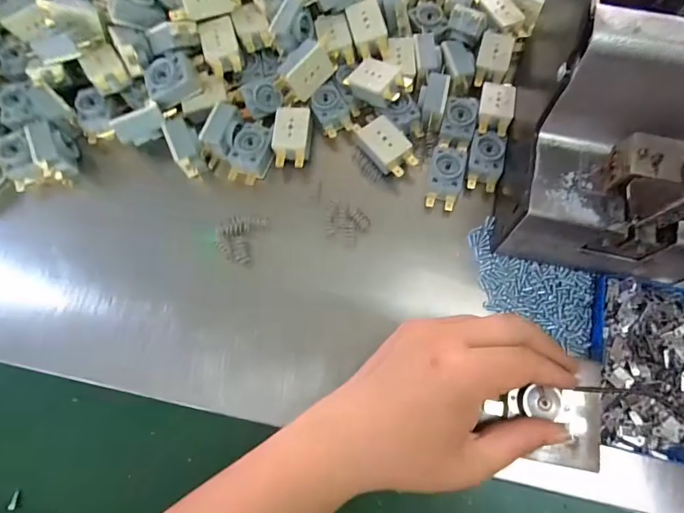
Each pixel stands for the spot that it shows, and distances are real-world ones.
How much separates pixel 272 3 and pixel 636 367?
0.382 m

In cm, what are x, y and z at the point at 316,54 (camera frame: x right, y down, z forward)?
(-1.8, -15.7, 30.9)

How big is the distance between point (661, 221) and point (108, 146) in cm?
40.7

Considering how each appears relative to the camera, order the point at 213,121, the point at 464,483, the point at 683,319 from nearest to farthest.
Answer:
the point at 464,483
the point at 683,319
the point at 213,121

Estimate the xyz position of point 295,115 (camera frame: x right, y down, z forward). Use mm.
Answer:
(-35, -112, 317)

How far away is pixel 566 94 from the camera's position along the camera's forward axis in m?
0.198

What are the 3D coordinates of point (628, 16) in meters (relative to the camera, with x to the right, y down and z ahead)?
(0.131, -0.110, 0.169)

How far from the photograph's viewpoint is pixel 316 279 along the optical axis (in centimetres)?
45.8

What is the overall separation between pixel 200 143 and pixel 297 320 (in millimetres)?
226

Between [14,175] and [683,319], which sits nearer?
[683,319]

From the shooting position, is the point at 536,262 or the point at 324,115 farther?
the point at 324,115

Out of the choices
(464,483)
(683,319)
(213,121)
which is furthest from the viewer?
(213,121)

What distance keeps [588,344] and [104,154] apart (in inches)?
16.35

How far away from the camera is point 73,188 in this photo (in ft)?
1.150

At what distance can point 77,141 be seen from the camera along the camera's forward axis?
0.349m

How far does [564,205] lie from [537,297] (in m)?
0.085

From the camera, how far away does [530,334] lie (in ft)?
0.683

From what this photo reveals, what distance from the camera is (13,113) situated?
355 millimetres

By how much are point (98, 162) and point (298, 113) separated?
0.603 feet

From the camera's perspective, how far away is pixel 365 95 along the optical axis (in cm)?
31.0

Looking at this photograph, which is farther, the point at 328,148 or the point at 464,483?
the point at 328,148

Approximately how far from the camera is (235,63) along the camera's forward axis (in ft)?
1.061

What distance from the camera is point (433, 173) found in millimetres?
294
